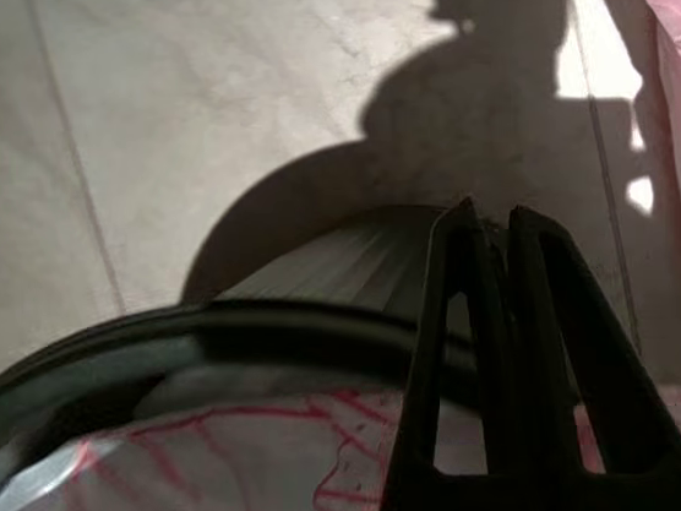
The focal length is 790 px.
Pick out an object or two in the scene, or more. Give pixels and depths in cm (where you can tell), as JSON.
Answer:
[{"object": "black ribbed bin", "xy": [86, 369], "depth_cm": 17.1}, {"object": "full trash bag", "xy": [146, 504]}]

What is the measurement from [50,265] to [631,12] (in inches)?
14.47

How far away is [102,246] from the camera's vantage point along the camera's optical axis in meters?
0.496

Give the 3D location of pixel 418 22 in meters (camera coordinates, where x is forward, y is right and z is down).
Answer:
(0.406, 0.040, -0.120)

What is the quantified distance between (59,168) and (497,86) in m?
0.263

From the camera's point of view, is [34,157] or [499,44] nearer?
[499,44]

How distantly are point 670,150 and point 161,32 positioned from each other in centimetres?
28.1

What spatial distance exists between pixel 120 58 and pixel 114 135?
0.144ft

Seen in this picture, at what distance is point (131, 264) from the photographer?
493 millimetres

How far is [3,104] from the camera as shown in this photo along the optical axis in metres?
0.494

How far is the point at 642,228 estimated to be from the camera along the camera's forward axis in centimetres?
40.6

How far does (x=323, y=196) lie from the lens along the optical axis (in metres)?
0.446

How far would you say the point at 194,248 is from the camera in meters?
0.477

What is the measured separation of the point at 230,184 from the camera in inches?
18.12

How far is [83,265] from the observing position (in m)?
0.503

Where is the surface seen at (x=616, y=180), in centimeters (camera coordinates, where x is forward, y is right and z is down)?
(40.2, 14.5, -3.9)
